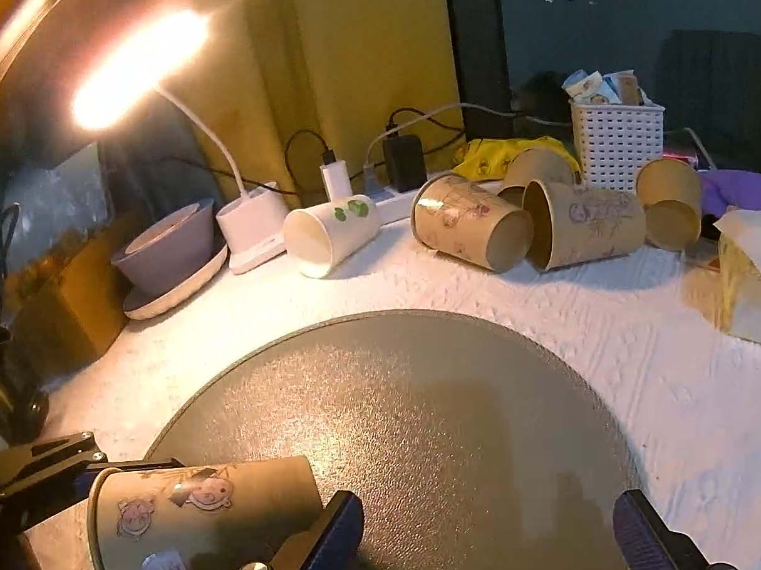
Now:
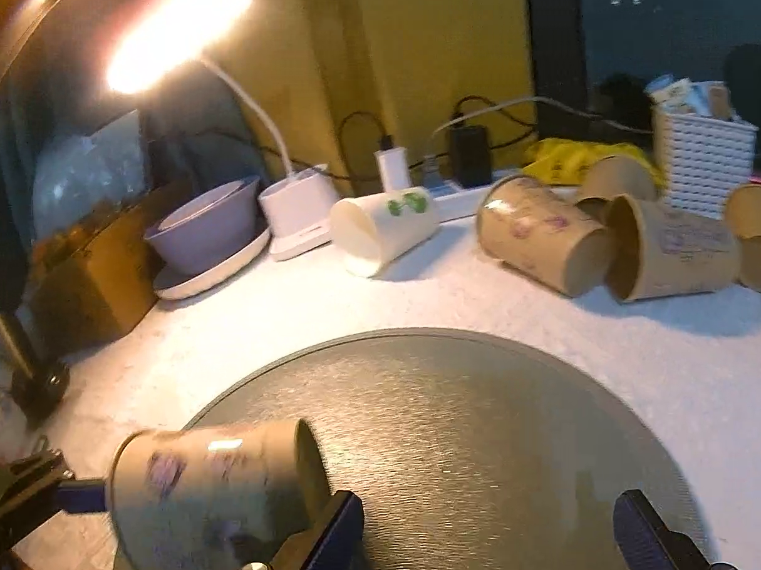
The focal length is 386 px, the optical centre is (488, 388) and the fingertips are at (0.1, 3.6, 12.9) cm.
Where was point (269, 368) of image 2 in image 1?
[239, 363]
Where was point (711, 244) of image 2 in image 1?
[617, 211]
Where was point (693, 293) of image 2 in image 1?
[608, 257]
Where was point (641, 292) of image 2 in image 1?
[557, 261]
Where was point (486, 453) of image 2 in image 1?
[447, 423]
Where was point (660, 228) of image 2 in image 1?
[568, 203]
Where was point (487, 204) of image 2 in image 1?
[419, 201]
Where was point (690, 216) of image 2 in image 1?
[597, 190]
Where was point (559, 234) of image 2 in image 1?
[481, 220]
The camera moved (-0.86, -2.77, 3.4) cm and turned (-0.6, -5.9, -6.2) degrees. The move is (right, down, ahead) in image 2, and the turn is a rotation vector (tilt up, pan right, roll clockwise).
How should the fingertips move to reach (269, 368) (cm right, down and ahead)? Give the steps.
Match in image 1: (239, 363)
Lens distortion: too large to triangulate
Depth by eye: about 23.5 cm
Right of the camera: about -15.2 cm
Down from the camera: about -1.4 cm
Offset = (right, down, depth) - fingertips = (-15.2, -1.4, 23.5) - (0.1, 3.6, 12.9) = (-15.3, -5.0, 10.6) cm
Would closing now pinch that exact spot? no
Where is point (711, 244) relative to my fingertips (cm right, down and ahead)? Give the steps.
Match in image 1: (617, 211)
Lens distortion: too large to triangulate
Depth by eye: about 20.3 cm
Right of the camera: about 14.2 cm
Down from the camera: about -9.2 cm
Offset = (right, down, depth) - fingertips = (14.2, -9.2, 20.3) - (0.1, 3.6, 12.9) = (14.1, -12.8, 7.4) cm
Would closing now pinch that exact spot? no
